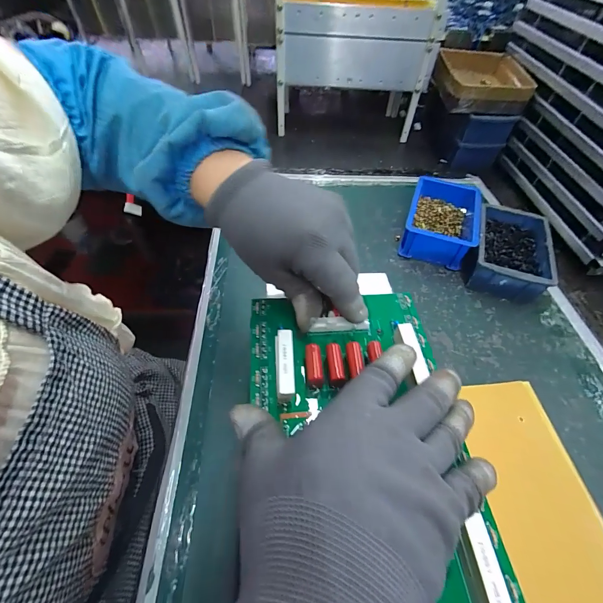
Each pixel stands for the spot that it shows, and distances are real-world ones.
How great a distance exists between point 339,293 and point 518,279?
0.31 m

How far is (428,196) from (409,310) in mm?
340

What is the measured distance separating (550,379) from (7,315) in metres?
0.50

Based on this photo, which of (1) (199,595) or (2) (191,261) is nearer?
(1) (199,595)

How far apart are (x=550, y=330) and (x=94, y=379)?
0.51 metres

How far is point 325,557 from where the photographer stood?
10.8cm

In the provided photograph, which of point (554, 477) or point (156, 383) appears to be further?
point (156, 383)

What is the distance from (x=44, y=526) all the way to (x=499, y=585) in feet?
0.81

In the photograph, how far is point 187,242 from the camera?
3.949ft

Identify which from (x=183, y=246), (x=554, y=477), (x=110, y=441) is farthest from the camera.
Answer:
(x=183, y=246)

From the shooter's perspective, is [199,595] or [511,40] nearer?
[199,595]

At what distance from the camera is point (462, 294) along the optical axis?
440 millimetres

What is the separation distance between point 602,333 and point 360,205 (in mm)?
387

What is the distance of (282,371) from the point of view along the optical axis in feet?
0.69

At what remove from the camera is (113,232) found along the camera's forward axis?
3.885ft

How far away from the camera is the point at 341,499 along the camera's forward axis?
121 millimetres

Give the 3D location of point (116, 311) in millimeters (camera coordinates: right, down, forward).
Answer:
(-176, 9, 298)

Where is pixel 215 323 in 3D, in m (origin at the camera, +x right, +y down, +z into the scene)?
(-0.107, 0.027, 0.390)

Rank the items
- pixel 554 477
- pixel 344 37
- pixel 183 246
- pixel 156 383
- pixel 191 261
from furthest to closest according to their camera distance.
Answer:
pixel 183 246
pixel 191 261
pixel 344 37
pixel 156 383
pixel 554 477

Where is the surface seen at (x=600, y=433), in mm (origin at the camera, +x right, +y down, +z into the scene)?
(315, 138, 329)

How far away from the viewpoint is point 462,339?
1.289ft

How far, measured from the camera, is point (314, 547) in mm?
111

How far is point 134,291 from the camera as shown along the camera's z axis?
1024 mm
